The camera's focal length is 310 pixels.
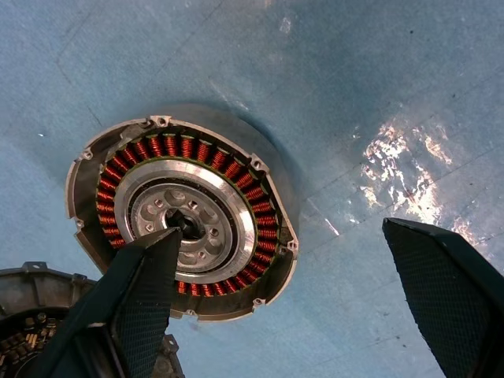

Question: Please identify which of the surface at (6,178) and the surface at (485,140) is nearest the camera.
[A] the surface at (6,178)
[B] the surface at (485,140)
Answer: B

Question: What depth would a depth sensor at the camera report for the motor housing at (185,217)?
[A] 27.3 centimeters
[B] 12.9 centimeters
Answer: B

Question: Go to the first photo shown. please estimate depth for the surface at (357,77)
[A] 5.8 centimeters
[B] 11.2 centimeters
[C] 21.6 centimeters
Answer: B

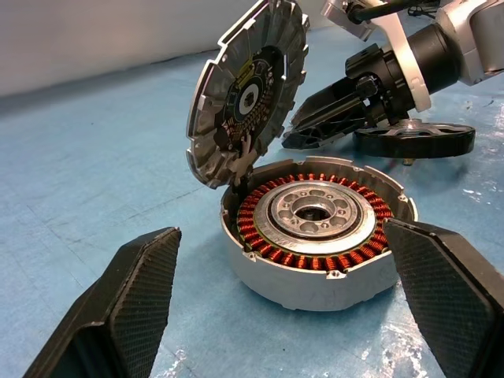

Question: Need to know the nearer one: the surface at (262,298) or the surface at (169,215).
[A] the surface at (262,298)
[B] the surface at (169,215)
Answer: A

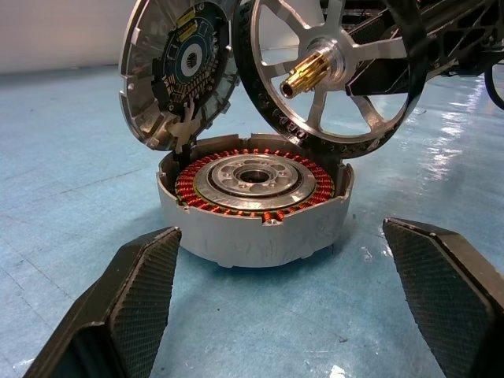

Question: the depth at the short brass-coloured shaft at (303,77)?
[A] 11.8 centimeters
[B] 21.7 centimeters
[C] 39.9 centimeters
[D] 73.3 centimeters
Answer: A

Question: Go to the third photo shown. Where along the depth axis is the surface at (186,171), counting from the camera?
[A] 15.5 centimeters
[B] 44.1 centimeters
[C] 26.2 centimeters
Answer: A

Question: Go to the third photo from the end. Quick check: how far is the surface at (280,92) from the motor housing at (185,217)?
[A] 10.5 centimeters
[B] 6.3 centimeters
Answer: B

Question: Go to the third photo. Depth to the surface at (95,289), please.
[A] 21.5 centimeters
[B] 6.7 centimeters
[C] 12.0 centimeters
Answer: B

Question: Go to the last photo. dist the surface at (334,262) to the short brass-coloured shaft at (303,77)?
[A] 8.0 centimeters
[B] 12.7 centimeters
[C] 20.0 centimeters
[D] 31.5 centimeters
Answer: A

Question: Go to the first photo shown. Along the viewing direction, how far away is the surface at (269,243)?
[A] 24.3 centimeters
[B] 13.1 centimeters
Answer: B

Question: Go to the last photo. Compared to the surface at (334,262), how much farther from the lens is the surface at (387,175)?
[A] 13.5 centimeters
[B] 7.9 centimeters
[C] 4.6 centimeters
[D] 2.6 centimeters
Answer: B

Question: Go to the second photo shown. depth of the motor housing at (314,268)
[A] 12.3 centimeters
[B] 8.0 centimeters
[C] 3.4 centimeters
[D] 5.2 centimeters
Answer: A

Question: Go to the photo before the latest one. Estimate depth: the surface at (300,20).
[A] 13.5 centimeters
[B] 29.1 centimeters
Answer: A

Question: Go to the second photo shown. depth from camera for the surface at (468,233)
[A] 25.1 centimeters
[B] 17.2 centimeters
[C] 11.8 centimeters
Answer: B

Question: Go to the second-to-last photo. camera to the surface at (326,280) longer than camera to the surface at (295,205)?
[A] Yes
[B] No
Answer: B

